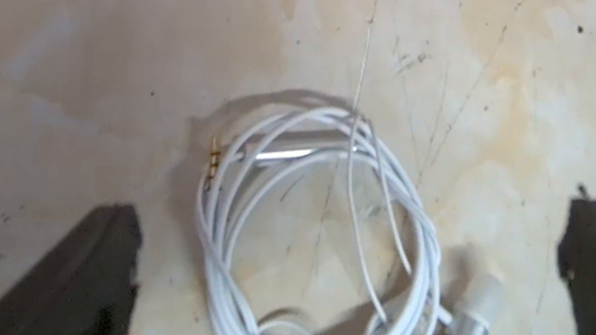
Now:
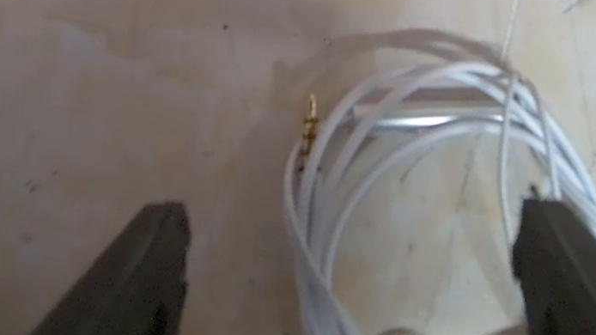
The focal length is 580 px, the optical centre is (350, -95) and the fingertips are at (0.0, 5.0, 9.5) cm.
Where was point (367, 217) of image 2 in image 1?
[256, 227]
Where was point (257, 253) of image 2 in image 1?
[175, 259]
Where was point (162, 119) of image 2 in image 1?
[105, 162]
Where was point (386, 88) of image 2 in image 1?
[266, 131]
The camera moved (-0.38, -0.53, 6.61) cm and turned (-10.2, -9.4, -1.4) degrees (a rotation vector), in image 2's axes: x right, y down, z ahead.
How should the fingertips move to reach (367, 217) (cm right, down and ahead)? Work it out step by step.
Match in image 1: (256, 227)
Lens distortion: small
Without the rotation = (256, 227) rotated by (10.2, 9.4, 1.4) degrees = (350, 99)
Shift in y = 99 - 217 = -118 px
Pixels from centre = 99 - (-95) = 194 px
Depth = (focal length * move down - pixels from centre * move ahead) / shift = (580 * (-0.53) - 194 * 6.61) / (-118) = (-307.4 - 1282.34) / (-118) = -1589.74 / (-118) = 13.5 cm
Right of the camera: about 0.4 cm
Down from the camera: about 6.8 cm
Offset = (right, down, depth) - fingertips = (0.4, 6.8, 13.5) - (0.0, 5.0, 9.5) = (0.4, 1.8, 4.0) cm
Is that point where the fingertips would close? no
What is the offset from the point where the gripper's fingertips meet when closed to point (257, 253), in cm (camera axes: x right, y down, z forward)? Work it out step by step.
Match in image 1: (175, 259)
Lens distortion: small
Without the rotation = (175, 259) rotated by (10.2, 9.4, 1.4) degrees = (279, 118)
Shift in y = 118 - 253 = -135 px
Pixels from centre = 118 - (-95) = 213 px
Depth = (focal length * move down - pixels from centre * move ahead) / shift = (580 * (-0.53) - 213 * 6.61) / (-135) = (-307.4 - 1407.93) / (-135) = -1715.33 / (-135) = 12.7 cm
Right of the camera: about -2.0 cm
Down from the camera: about 7.2 cm
Offset = (right, down, depth) - fingertips = (-2.0, 7.2, 12.7) - (0.0, 5.0, 9.5) = (-2.0, 2.2, 3.2) cm
Is that point where the fingertips would close? no
